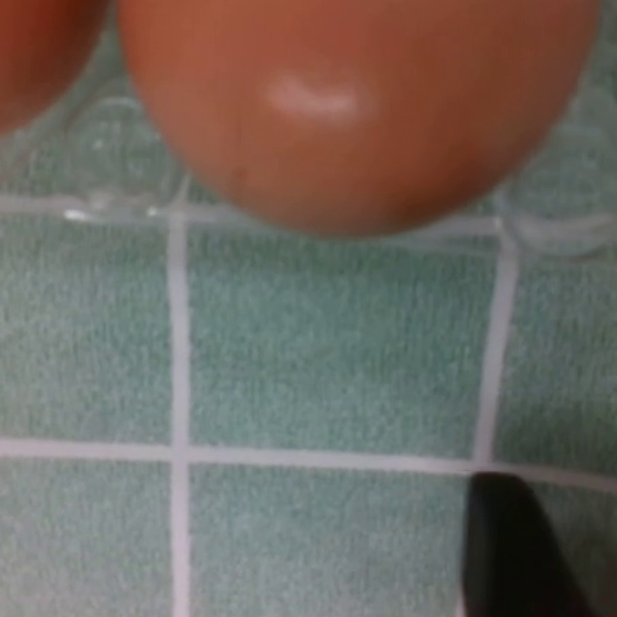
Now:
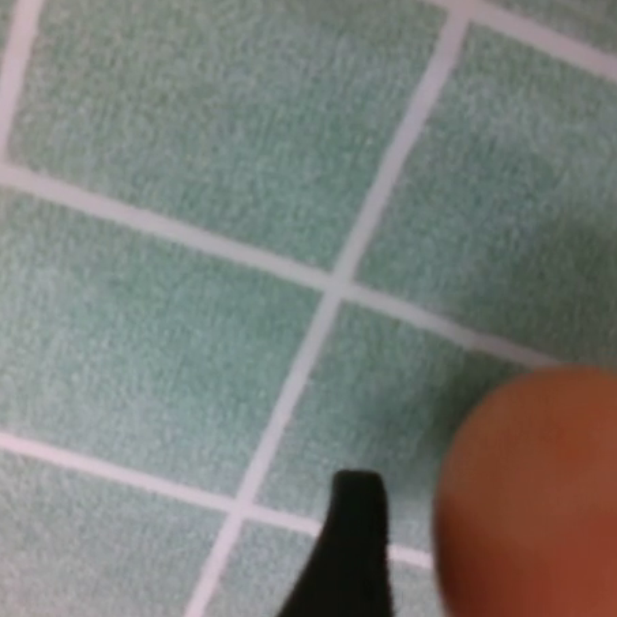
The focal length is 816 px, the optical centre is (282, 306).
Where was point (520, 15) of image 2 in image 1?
[560, 226]
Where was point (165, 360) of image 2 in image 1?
[353, 563]
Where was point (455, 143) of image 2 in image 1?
[540, 334]
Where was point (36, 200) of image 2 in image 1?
[220, 467]
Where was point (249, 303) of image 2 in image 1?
[408, 502]
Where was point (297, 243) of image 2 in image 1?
[432, 445]
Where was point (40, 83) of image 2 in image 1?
[201, 385]
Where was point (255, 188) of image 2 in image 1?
[384, 413]
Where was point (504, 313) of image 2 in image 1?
out of view
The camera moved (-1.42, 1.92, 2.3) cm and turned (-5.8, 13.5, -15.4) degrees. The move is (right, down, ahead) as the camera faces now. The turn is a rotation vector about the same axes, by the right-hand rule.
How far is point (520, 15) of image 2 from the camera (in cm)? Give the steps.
In image 1: (560, 226)
Lens distortion: small
Without the rotation = (560, 226) rotated by (5.8, -13.5, 15.4) degrees = (383, 198)
Disparity in y = 198 − 15 = 183 px
Pixels from centre = 198 − 306 = -108 px
Depth = (focal length × move down − pixels from centre × move ahead) / disparity = (816 × 1.92 − (-108) × 2.3) / 183 = (1566.72 − (-248.4)) / 183 = 1815.12 / 183 = 9.9 cm
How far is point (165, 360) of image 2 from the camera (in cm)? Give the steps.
In image 1: (353, 563)
Lens distortion: small
Without the rotation = (353, 563) rotated by (5.8, -13.5, 15.4) degrees = (103, 463)
Disparity in y = 463 − 360 = 103 px
Pixels from centre = 463 − 306 = 157 px
Depth = (focal length × move down − pixels from centre × move ahead) / disparity = (816 × 1.92 − 157 × 2.3) / 103 = (1566.72 − 361.1) / 103 = 1205.62 / 103 = 11.7 cm
